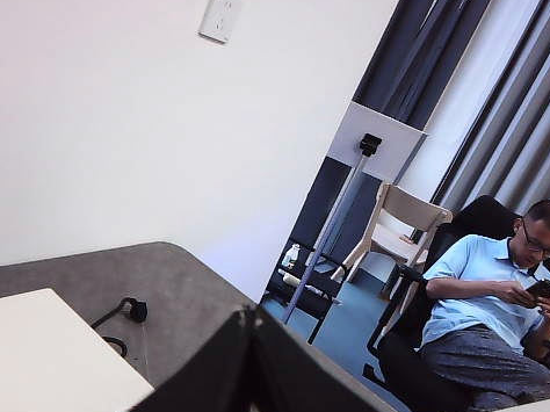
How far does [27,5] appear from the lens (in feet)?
2.247

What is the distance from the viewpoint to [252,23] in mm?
1057

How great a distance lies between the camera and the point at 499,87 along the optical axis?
2.627 metres

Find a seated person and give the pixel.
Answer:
(491, 309)

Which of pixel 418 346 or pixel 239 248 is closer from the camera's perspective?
pixel 239 248

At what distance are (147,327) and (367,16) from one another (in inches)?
38.14

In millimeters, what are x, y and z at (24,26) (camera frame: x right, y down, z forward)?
(-334, -240, 697)

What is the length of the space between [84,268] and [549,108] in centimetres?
236.7

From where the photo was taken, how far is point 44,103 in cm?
78.0

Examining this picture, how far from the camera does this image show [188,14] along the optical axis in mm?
915

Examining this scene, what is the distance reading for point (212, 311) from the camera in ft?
3.345

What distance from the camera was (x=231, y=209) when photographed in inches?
54.25

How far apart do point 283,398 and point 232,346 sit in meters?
0.022

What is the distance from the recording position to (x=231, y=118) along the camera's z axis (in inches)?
46.08

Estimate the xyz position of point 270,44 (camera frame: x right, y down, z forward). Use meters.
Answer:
(-0.009, -0.346, 1.138)

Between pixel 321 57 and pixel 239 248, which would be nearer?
pixel 321 57

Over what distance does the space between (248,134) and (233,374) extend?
1180 mm

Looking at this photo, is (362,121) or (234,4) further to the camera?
(362,121)
